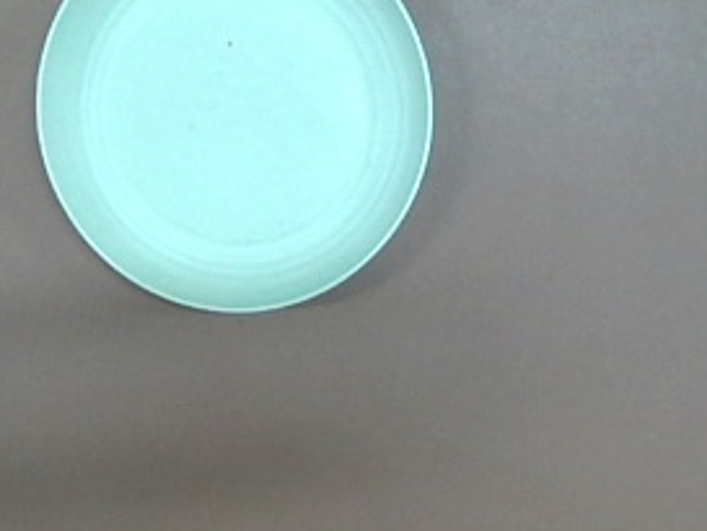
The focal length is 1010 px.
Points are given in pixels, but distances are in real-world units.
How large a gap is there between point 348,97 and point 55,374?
0.813 feet

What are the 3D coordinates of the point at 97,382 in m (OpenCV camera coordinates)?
(-0.160, 0.073, 0.622)

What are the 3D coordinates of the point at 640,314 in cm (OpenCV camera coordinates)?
(17.3, 3.0, 60.3)

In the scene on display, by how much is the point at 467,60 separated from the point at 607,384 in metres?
0.21

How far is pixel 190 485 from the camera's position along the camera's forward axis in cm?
62.8

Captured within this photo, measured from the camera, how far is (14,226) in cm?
61.2

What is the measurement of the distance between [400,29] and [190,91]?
0.414ft

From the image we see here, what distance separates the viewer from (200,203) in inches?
23.63

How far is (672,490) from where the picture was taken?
61.5 centimetres

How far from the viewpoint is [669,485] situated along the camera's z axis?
61.5 cm

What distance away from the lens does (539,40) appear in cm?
58.6

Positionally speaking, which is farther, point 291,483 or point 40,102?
point 291,483

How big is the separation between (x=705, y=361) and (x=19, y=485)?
0.44 metres

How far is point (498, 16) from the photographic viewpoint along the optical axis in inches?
23.08

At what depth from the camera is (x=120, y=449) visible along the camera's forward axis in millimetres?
627

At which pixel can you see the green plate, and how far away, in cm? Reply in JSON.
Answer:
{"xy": [236, 104], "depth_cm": 59.5}
